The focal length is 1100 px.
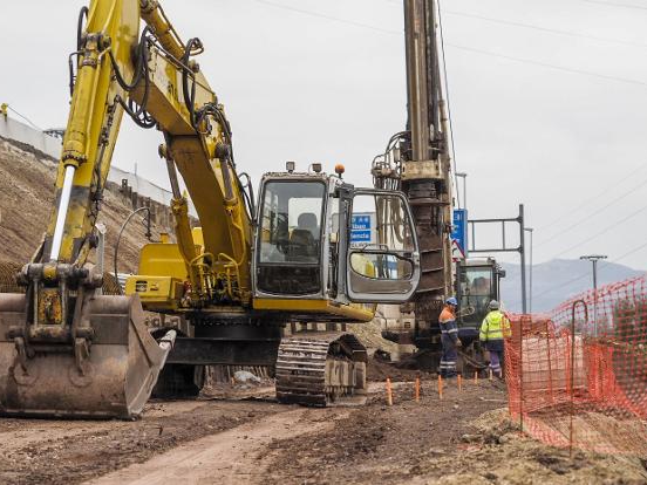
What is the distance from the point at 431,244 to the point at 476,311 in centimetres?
511

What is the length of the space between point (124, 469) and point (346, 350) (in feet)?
29.2

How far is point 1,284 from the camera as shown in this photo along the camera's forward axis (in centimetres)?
1663

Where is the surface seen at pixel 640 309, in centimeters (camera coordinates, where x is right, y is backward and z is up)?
(336, -1170, -71)

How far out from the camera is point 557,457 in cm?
792

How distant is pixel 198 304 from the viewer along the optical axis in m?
15.6

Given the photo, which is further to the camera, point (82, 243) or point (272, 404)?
point (272, 404)

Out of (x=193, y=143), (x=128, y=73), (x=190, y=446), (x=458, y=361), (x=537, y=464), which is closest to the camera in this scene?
(x=537, y=464)

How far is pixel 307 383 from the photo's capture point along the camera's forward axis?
14601mm

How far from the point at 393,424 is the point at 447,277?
40.3 ft

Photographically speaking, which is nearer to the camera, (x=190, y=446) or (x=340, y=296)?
(x=190, y=446)

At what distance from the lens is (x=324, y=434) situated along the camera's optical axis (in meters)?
10.9

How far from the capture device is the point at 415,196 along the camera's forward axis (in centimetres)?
2286

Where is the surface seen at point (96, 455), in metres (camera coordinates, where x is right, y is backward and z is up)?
(-1.82, -8.85, -1.71)

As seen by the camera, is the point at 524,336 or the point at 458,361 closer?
the point at 524,336

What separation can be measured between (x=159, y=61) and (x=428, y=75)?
1124 cm

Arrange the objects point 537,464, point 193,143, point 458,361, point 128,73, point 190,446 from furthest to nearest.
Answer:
point 458,361
point 193,143
point 128,73
point 190,446
point 537,464

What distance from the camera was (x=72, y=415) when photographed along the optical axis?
432 inches

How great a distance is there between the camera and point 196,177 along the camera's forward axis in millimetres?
14693

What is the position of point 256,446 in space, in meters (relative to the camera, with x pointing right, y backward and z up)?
(-0.61, -9.98, -1.85)

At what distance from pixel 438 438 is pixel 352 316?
22.1 ft

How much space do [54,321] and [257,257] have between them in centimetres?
470

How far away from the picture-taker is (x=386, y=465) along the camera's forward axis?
8292 millimetres
